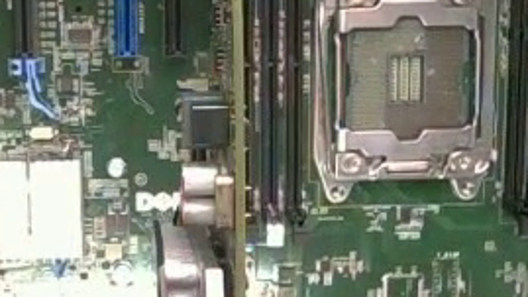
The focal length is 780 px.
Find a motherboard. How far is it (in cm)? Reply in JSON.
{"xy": [428, 81], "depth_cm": 32.1}
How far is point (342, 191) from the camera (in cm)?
32.7
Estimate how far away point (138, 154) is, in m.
0.324
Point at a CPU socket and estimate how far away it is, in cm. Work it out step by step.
Position in the image: (403, 42)
Opposite edges: (315, 77), (493, 77)
Apparent span = 493 - 315 = 178 px
True span ≈ 7.6 cm
Depth = focal length × true span / apparent span = 780 × 7.6 / 178 = 33.3 cm
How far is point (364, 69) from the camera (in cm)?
32.0
